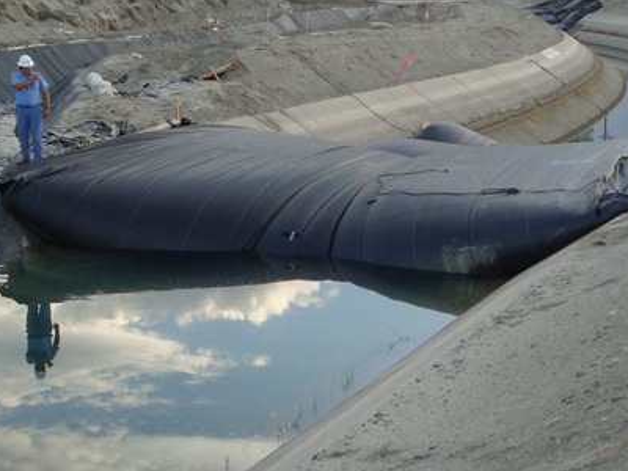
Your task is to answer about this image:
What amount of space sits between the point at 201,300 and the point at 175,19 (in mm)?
33477

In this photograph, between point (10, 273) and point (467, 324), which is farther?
point (10, 273)

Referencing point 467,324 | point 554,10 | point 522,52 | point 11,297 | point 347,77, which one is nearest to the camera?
point 467,324

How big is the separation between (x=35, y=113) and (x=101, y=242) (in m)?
2.57

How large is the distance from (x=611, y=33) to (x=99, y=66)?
127 ft

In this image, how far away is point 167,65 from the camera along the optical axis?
27.7 metres

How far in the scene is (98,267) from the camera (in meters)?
16.4

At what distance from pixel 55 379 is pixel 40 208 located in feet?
18.1

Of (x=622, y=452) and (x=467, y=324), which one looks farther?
(x=467, y=324)

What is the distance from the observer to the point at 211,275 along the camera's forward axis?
1581cm

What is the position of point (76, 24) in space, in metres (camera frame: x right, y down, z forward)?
(-8.27, -7.33, 41.49)

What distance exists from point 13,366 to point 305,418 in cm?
350

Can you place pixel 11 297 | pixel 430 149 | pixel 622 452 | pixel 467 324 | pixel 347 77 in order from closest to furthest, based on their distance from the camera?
pixel 622 452 < pixel 467 324 < pixel 11 297 < pixel 430 149 < pixel 347 77

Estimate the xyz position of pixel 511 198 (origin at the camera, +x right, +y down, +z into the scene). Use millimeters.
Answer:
(2498, -464, 14867)

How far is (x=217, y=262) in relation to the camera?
53.0 feet

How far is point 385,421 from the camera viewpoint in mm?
8969

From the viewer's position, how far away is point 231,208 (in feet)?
53.0

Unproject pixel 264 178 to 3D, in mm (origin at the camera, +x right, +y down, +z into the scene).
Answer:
(-689, -796, 16522)

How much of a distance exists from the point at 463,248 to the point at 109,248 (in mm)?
5154

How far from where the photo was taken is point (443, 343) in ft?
37.3

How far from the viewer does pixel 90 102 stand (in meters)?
22.8

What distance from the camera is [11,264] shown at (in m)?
16.5

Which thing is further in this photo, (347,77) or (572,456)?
(347,77)
